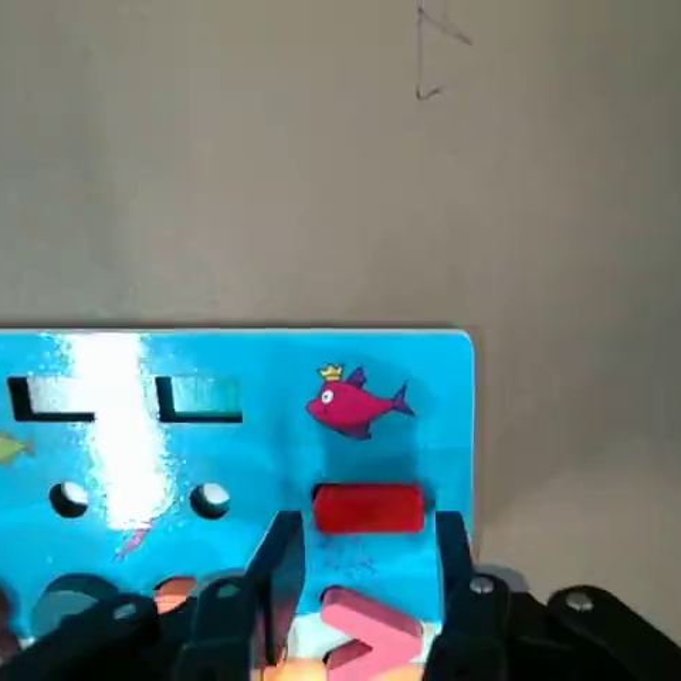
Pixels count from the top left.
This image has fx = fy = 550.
Lining up the fingers on the blue board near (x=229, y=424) means moving them 4cm to the left and 3cm up.
Relative to where the gripper currently aims, the pink block lies 0cm to the right and 4cm down.
